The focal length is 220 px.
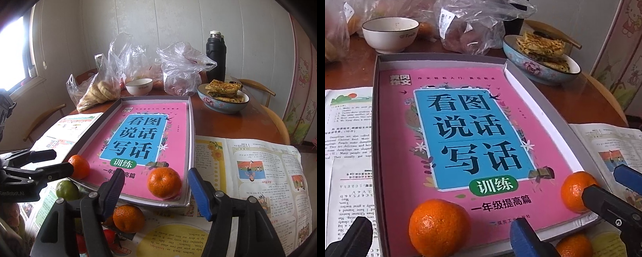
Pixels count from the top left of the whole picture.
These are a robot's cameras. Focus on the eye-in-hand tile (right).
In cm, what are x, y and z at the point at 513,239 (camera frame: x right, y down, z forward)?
(1.8, 5.8, 10.6)

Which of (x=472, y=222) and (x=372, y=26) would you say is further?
(x=372, y=26)

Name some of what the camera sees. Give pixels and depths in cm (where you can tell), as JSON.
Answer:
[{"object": "grey shallow box", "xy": [376, 146]}, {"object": "white bowl", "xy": [390, 34], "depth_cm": 35.2}]

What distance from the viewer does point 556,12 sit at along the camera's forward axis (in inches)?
48.20

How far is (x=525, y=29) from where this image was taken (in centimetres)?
82.3

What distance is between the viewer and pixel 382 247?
112 mm

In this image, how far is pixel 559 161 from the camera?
10.43 inches

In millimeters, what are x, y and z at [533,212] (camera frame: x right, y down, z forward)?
(50, 78, 198)

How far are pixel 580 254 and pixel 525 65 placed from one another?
0.351 metres

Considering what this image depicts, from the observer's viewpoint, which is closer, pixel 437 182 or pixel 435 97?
pixel 437 182

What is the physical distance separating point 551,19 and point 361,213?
1441 millimetres

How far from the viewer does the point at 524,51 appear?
447 millimetres

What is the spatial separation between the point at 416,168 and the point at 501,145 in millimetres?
102

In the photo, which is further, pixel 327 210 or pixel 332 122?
pixel 332 122

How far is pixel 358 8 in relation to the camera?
37.6 cm

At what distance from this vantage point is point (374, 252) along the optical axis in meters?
0.140

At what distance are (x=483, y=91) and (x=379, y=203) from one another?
240 millimetres

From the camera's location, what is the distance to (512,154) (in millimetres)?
251
